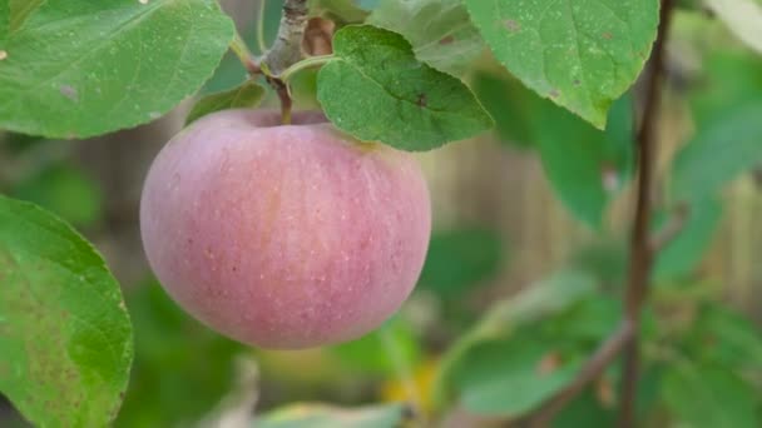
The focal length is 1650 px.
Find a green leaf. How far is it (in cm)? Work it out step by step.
Pixel: (394, 94)
Opposite edges: (326, 64), (484, 130)
Size in the image = sqrt((484 - 326)^2 + (130 - 64)^2) = 171 px
True size: about 4.4 cm
Distance from the camera = focal length * true size / size in the image = 1650 * 4.4 / 171 = 42.5 cm
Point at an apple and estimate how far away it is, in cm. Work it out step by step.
Pixel: (283, 228)
Opposite edges: (140, 203), (424, 253)
Size in the image = sqrt((424 - 140)^2 + (253 - 203)^2) = 288 px
True size: about 7.4 cm
Distance from the camera = focal length * true size / size in the image = 1650 * 7.4 / 288 = 42.4 cm
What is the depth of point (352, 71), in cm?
42.3
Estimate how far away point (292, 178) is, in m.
0.42
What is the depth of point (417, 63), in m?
0.43
